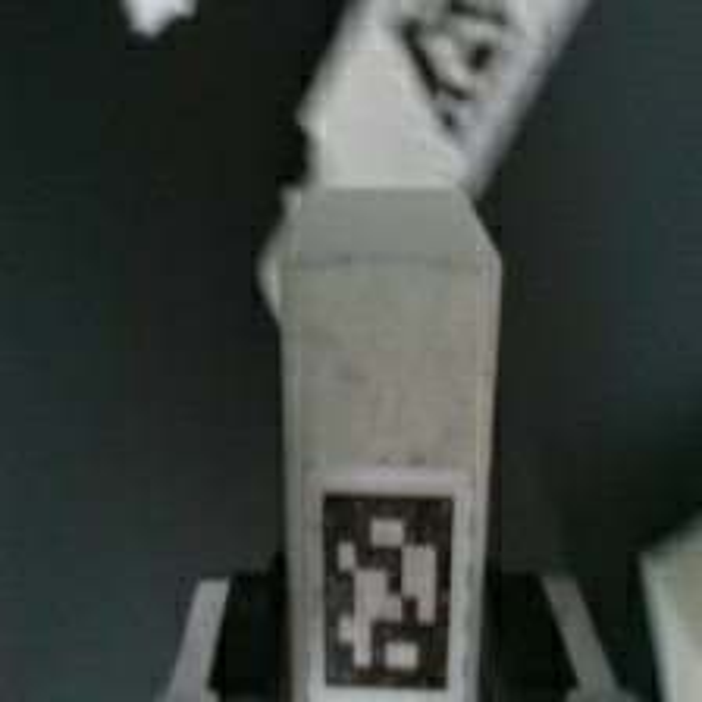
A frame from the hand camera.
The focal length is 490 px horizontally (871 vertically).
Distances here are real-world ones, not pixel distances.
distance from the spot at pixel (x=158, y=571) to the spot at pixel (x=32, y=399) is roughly 2.0 inches
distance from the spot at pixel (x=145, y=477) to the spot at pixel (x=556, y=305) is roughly 5.2 inches
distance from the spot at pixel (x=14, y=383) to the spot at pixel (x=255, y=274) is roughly 3.2 inches
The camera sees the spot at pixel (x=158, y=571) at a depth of 6.5 inches.
